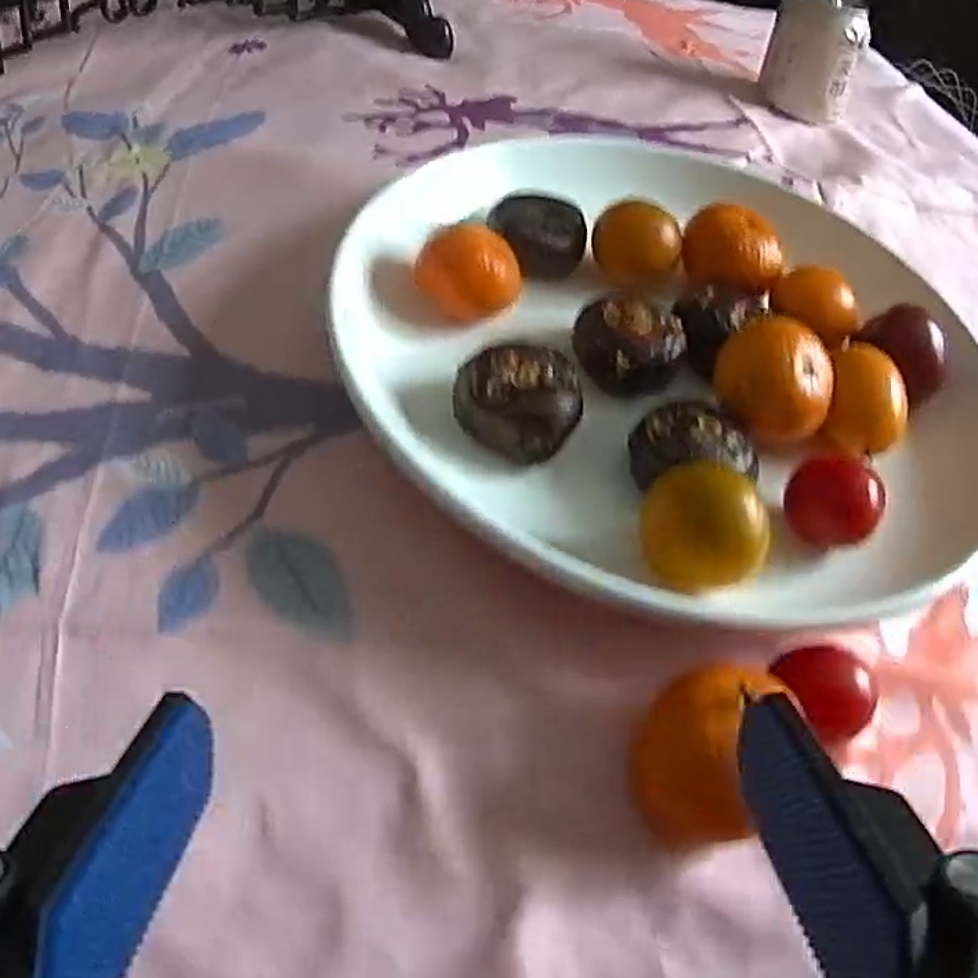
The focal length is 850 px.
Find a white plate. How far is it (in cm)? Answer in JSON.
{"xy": [567, 514], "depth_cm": 25.2}
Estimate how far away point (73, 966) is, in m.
0.068
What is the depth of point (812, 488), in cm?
24.5
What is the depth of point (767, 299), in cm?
31.8
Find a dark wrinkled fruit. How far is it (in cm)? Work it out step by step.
Position in the image: (521, 402)
Endpoints: (464, 363), (573, 429)
Size in pixels = sqrt((573 - 464)**2 + (429 - 363)**2) = 127 px
Real size ~ 3.9 cm
Depth = focal length * real size / size in pixels = 850 * 3.9 / 127 = 26.1 cm
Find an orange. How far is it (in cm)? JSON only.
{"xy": [774, 370], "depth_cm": 25.4}
